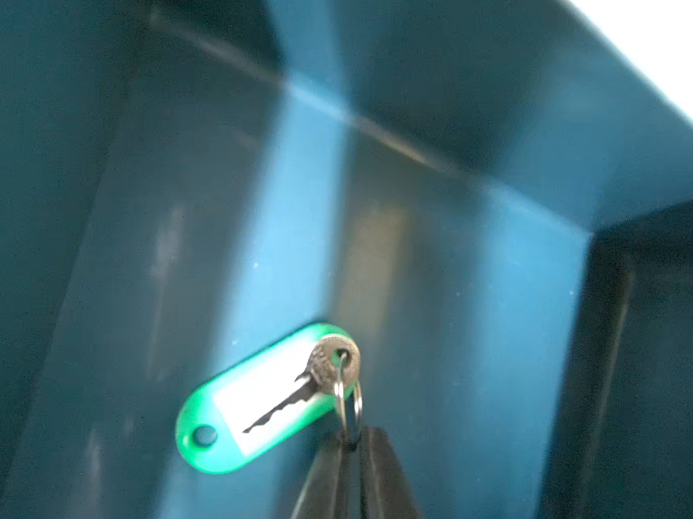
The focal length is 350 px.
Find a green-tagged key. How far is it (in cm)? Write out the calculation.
Location: (259, 404)
Edge pixels: (245, 359), (289, 437)
Size in the image = √((289 − 245)² + (437 − 359)²) = 90 px
Real size ≈ 2.3 cm
Depth = focal length × real size ÷ size in the image = 350 × 2.3 ÷ 90 = 8.9 cm
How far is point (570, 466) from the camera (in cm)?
14.2
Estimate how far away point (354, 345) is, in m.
0.098
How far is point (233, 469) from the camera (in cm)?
8.7
